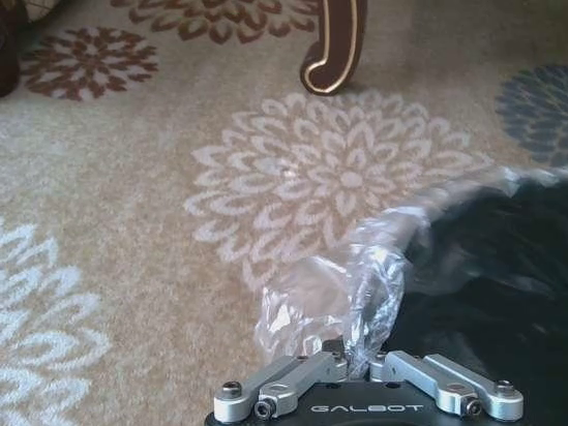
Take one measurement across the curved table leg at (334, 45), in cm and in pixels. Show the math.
True size ≈ 6.6 cm
Edge pixels: (319, 41), (360, 52)
Size in pixels = sqrt((360 - 319)^2 + (52 - 41)^2) = 42 px
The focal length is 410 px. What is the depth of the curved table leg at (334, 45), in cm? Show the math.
Distance = focal length * true size / size in pixels = 410 * 6.6 / 42 = 64.4 cm
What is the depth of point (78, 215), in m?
0.517
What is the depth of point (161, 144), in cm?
60.2
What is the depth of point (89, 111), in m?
0.631
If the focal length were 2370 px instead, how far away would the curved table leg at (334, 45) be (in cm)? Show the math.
Distance = focal length * true size / size in pixels = 2370 * 6.6 / 42 = 372.4 cm
